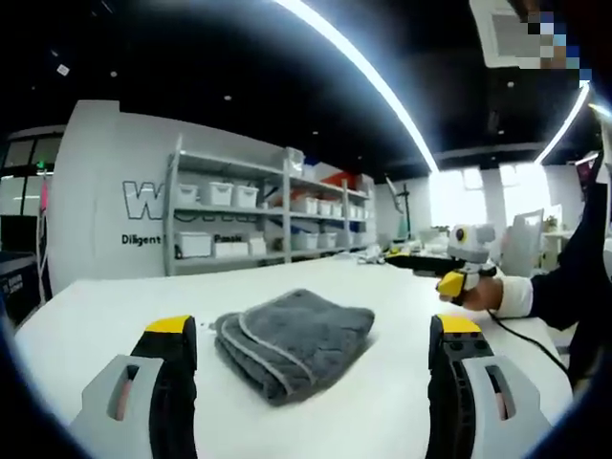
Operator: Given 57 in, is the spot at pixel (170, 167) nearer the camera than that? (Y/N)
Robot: N.
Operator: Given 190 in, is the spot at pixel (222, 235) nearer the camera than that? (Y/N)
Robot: Y.
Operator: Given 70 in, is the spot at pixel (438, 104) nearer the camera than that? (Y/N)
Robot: N.
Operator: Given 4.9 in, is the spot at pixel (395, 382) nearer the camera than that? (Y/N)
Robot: N.
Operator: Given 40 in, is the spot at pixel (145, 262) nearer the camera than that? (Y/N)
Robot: N.
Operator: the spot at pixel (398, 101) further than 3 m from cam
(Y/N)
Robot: N.
